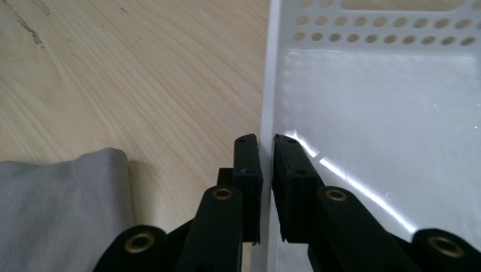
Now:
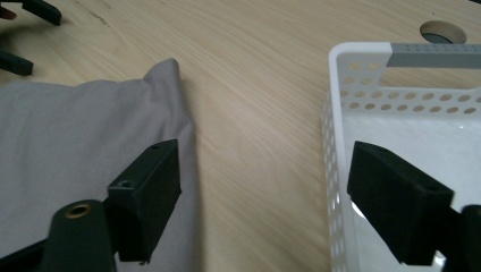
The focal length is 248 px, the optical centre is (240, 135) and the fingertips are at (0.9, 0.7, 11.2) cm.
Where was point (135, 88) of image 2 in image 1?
[57, 186]
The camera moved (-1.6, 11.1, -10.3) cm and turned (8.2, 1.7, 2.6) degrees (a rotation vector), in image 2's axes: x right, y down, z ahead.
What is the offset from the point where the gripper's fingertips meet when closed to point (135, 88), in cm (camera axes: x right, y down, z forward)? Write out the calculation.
In image 1: (57, 186)
Lens distortion: small
With the camera's turn undone = (57, 186) rotated by (-8.2, -1.7, -2.6) degrees = (40, 235)
Shift in y = 235 - 88 = 147 px
Pixels from centre = 235 - 135 = 100 px
Depth = (focal length · move down - pixels from centre · move ahead) / shift = (248 · 11.1 - 100 · (-10.3)) / 147 = (2752.8 - (-1030)) / 147 = 3782.8 / 147 = 25.7 cm
Right of the camera = (x - centre x) · depth / focal length = (135 - 240) · 25.7 / 248 = -10.9 cm
Down from the camera = (y - centre y) · depth / focal length = (88 - 135) · 25.7 / 248 = -4.9 cm
Offset = (right, down, depth) - fingertips = (-10.9, -4.9, 25.7) - (0.9, 0.7, 11.2) = (-11.8, -5.6, 14.5) cm
Would the fingertips close on that exact spot? no
